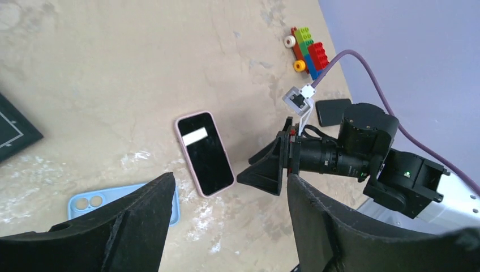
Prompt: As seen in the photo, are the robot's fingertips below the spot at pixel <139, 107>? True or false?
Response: True

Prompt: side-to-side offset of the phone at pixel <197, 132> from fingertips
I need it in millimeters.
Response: Left: 77 millimeters

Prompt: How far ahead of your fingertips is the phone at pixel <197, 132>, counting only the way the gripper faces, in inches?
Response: 8.8 inches

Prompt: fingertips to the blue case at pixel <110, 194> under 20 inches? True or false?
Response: True

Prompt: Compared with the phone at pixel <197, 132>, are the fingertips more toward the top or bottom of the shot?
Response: Bottom

